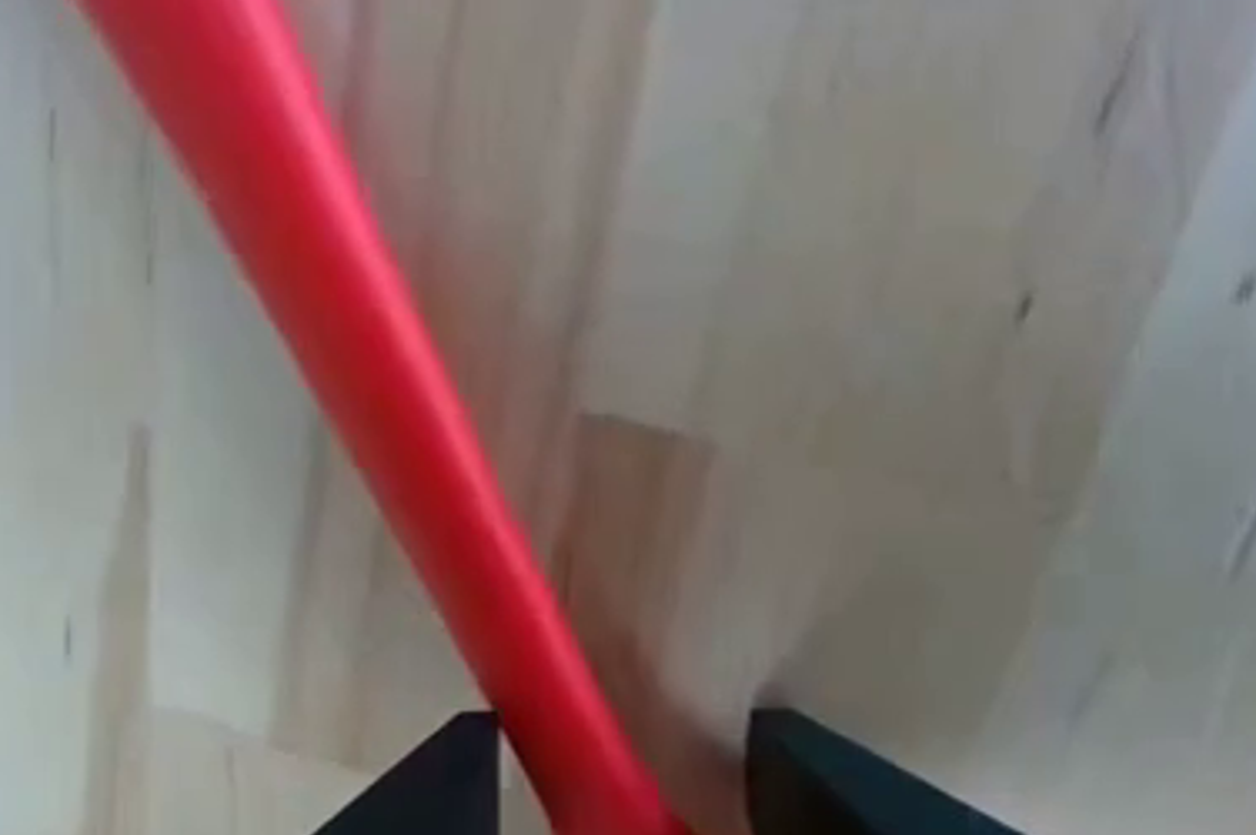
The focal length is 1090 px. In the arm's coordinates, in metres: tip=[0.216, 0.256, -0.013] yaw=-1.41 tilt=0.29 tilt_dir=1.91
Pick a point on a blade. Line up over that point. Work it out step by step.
Blade: at (612, 806)
Where the gripper would land: (650, 766)
Offset right in the image ≈ -0.001 m
Offset up in the image ≈ 0.003 m
Image right, in the arm's axes = (cos(yaw), sin(yaw)) = (cos(-1.41), sin(-1.41)) = (0.160, -0.987)
Image up, in the arm's axes = (-sin(yaw), cos(yaw)) = (0.987, 0.160)
Move = offset right × image right + offset up × image up = -0.001 × (0.160, -0.987) + 0.003 × (0.987, 0.160) = (0.003, 0.001) m
Target = tip + move = (0.216, 0.256) + (0.003, 0.001) = (0.219, 0.257) m
Distance to move = √(0.003² + 0.001²) = 0.003 m
Lined up already (within 0.02 m)? 0.003 < 0.02, so yes
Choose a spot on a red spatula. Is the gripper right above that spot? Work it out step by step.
Red spatula: at (385, 385)
Where the gripper would land: (650, 766)
Offset right in the image ≈ -0.020 m
Offset up in the image ≈ 0.041 m
Image right, in the arm's axes = (cos(yaw), sin(yaw)) = (cos(-1.41), sin(-1.41)) = (0.160, -0.987)
Image up, in the arm's axes = (-sin(yaw), cos(yaw)) = (0.987, 0.160)
Move = offset right × image right + offset up × image up = -0.020 × (0.160, -0.987) + 0.041 × (0.987, 0.160) = (0.037, 0.026) m
Target = tip + move = (0.216, 0.256) + (0.037, 0.026) = (0.253, 0.282) m
Distance to move = √(0.037² + 0.026²) = 0.045 m
Lined up (within 0.02 m)? 0.045 ≥ 0.02, so no
